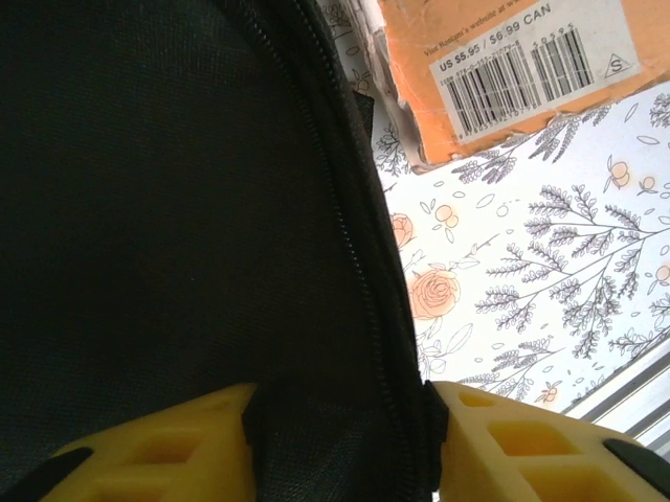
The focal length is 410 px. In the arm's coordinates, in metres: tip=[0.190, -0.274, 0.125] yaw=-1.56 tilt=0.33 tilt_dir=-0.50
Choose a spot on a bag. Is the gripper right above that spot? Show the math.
Bag: pixel (199, 246)
Spot straight below the gripper: (346, 400)
Offset right in the image ≈ -0.035 m
Offset up in the image ≈ 0.033 m
Image right, in the arm's axes = (cos(yaw), sin(yaw)) = (cos(-1.56), sin(-1.56)) = (0.011, -1.000)
Image up, in the arm's axes = (-sin(yaw), cos(yaw)) = (1.000, 0.011)
Move = offset right × image right + offset up × image up = -0.035 × (0.011, -1.000) + 0.033 × (1.000, 0.011) = (0.033, 0.035) m
Goal = tip + move = (0.190, -0.274) + (0.033, 0.035) = (0.223, -0.239) m
Distance to move = √(0.033² + 0.035²) = 0.048 m
Lined up (within 0.02 m)? 0.048 ≥ 0.02, so no
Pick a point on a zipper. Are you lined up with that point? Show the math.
Zipper: pixel (412, 470)
Spot straight below the gripper: (346, 400)
Offset right in the image ≈ 0.010 m
Offset up in the image ≈ -0.008 m
Image right, in the arm's axes = (cos(yaw), sin(yaw)) = (cos(-1.56), sin(-1.56)) = (0.011, -1.000)
Image up, in the arm's axes = (-sin(yaw), cos(yaw)) = (1.000, 0.011)
Move = offset right × image right + offset up × image up = 0.010 × (0.011, -1.000) + (-0.008) × (1.000, 0.011) = (-0.008, -0.010) m
Goal = tip + move = (0.190, -0.274) + (-0.008, -0.010) = (0.182, -0.284) m
Distance to move = √((-0.008)² + (-0.010)²) = 0.013 m
Lined up (within 0.02 m)? 0.013 < 0.02, so yes
